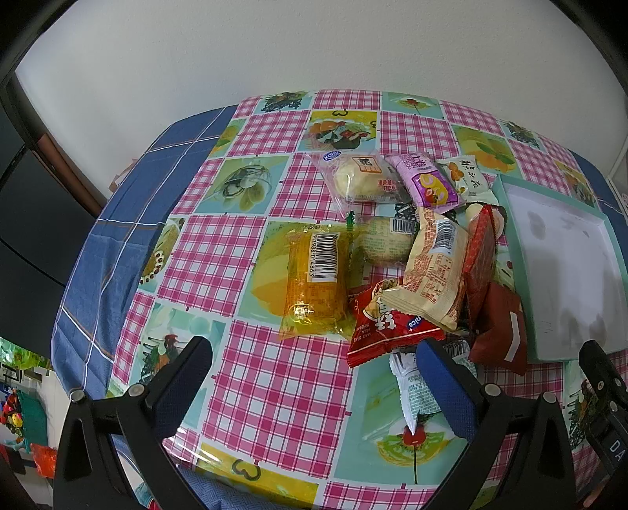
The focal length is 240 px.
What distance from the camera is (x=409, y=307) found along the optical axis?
0.157 m

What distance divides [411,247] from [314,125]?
0.905 feet

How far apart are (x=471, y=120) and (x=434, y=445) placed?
19.63 inches

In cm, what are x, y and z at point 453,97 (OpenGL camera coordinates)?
(28.6, 34.9, -33.3)

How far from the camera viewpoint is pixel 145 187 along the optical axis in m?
0.386

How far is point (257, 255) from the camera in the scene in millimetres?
261

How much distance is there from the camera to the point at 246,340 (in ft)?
0.717

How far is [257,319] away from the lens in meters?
0.227

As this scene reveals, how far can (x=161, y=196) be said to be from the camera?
1.167 ft

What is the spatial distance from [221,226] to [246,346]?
15.7cm

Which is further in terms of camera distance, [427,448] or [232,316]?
[232,316]

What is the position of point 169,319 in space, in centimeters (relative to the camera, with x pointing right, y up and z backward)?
(-16.6, -5.8, -24.2)

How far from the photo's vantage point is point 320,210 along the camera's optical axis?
0.901 feet

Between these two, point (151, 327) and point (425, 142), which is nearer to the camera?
point (151, 327)

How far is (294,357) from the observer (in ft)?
0.669

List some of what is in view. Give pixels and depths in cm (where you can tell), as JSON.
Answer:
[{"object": "orange see-through packet", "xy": [314, 290]}, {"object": "red packet", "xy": [389, 326], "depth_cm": 16.7}, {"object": "cream packet", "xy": [436, 267], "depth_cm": 15.4}, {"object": "table", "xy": [275, 377], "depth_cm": 19.7}]
